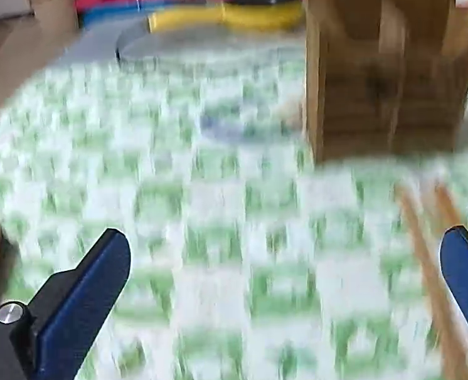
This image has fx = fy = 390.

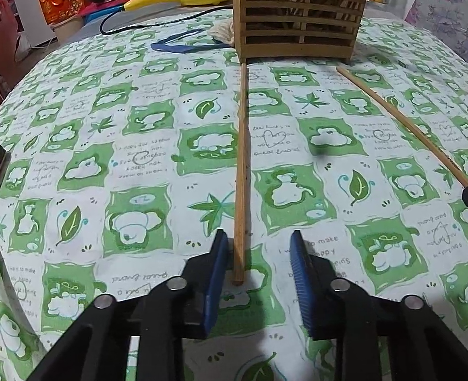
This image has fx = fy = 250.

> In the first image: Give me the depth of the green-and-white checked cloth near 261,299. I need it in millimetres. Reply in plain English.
Roughly 248 mm.
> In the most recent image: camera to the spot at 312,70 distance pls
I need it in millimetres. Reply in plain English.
Close to 238 mm.
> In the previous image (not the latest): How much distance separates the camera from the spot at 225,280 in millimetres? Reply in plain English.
Around 262 mm.
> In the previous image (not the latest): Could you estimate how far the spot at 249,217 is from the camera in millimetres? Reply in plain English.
It's 305 mm away.
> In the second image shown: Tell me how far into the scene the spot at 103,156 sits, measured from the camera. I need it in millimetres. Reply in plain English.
That's 168 mm.
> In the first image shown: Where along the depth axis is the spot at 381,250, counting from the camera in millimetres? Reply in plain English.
Its depth is about 267 mm.
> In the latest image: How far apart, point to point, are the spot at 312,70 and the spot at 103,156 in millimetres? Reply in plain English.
Around 222 mm, point to point.
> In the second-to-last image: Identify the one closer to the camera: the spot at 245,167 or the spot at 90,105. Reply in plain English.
That's the spot at 245,167.
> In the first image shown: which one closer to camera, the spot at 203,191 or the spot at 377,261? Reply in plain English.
Pretty sure it's the spot at 377,261.
